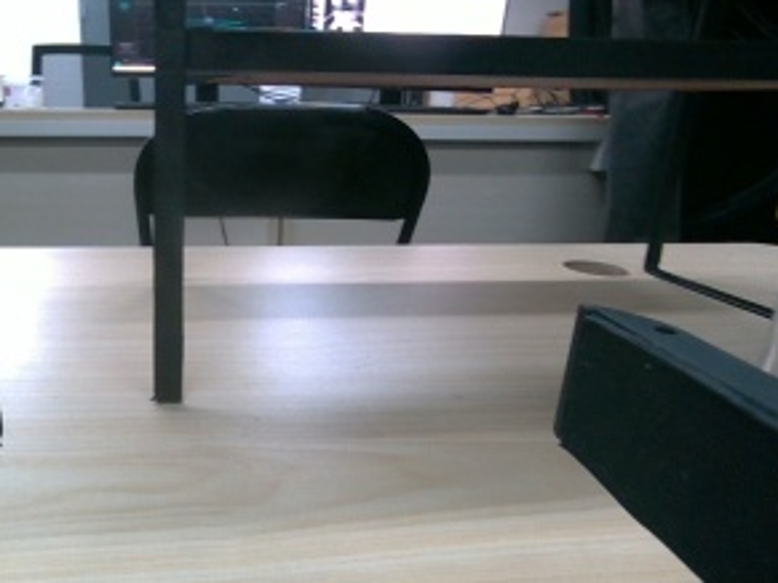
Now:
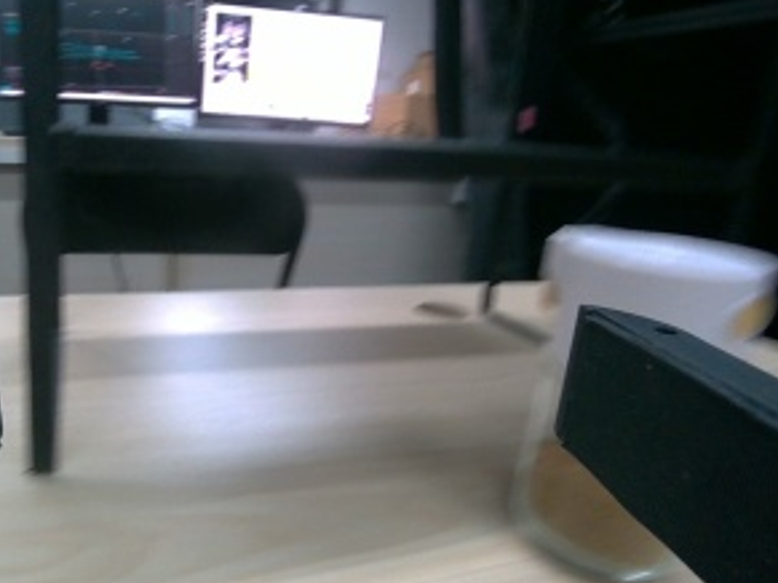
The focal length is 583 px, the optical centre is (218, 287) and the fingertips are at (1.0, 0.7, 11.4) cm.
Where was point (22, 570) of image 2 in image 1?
[153, 490]
